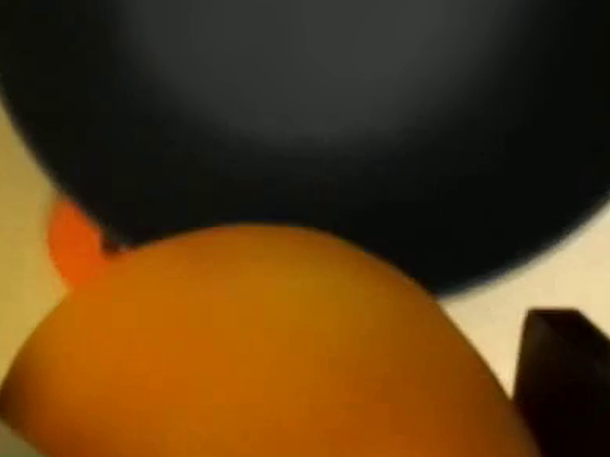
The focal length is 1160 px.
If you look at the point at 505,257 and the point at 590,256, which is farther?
the point at 590,256

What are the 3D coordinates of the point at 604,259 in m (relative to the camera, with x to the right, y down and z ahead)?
(0.082, 0.008, 0.356)

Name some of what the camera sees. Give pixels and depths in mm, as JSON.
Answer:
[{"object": "orange", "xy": [273, 426], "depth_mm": 130}]

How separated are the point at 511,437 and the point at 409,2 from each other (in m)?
0.21

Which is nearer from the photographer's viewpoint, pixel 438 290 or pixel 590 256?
pixel 438 290

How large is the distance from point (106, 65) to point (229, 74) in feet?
0.12

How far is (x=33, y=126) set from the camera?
11.05 inches

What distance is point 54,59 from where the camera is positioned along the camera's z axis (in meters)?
0.30

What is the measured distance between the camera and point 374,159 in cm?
33.8

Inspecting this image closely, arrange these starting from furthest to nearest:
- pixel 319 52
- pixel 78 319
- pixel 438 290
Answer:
pixel 319 52 > pixel 438 290 > pixel 78 319

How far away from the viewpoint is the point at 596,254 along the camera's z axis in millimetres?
355

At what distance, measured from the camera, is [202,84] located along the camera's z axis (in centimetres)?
33.4

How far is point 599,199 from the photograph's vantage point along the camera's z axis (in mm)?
293

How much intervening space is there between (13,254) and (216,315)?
21.7 cm

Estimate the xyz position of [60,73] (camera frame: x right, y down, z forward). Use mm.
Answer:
(-65, -42, 305)

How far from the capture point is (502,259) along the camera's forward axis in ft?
0.96

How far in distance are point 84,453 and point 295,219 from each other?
20.2 centimetres

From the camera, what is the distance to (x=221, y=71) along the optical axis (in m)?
0.33
